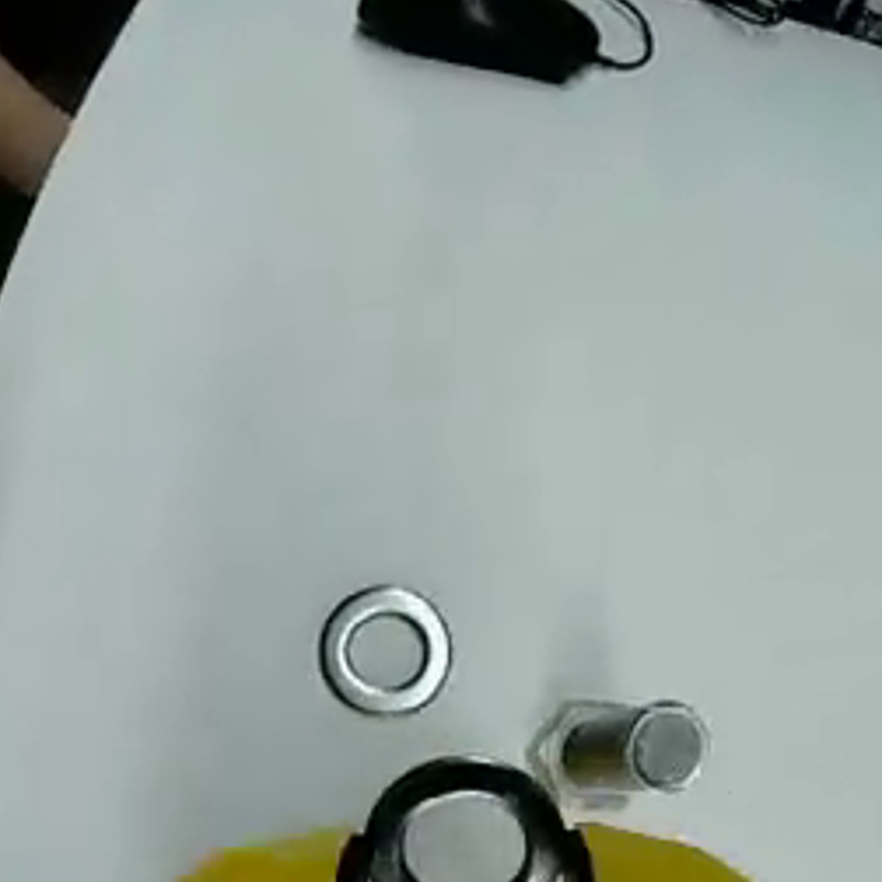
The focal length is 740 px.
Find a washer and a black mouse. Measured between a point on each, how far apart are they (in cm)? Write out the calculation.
Washer: pixel (386, 600), depth ≈ 20.9 cm
Black mouse: pixel (467, 12), depth ≈ 27.8 cm
Gap in the image plane ≈ 25.1 cm
Depth gap = 27.8 − 20.9 = 6.9 cm
Straight-line distance = √(gap in the image plane² + depth gap²) = √(25.1² + 6.9²) = 26.0 cm
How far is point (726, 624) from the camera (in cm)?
21.0
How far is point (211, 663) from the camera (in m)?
0.20
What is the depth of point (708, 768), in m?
0.20
